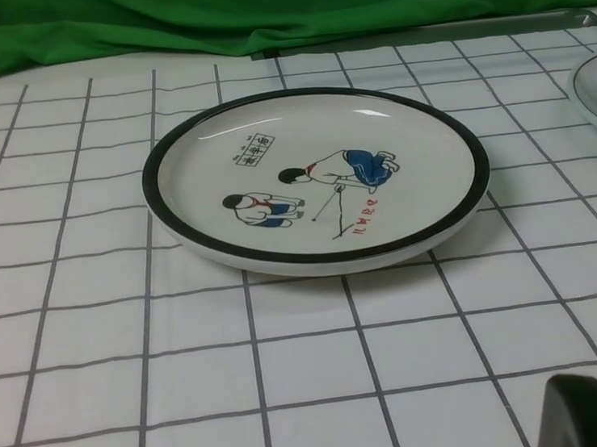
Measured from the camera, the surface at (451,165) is 41.1 cm away.
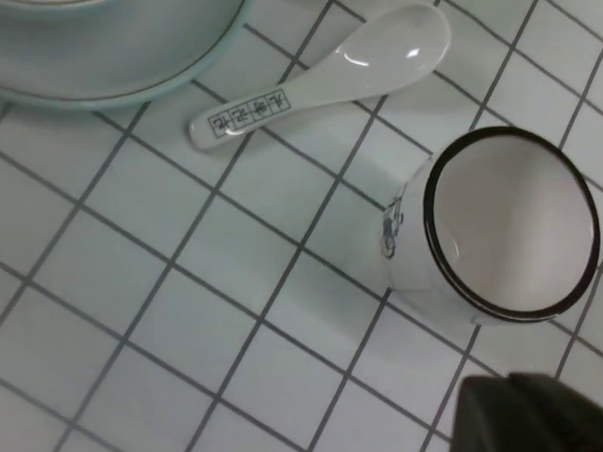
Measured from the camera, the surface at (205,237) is 33.4 cm away.
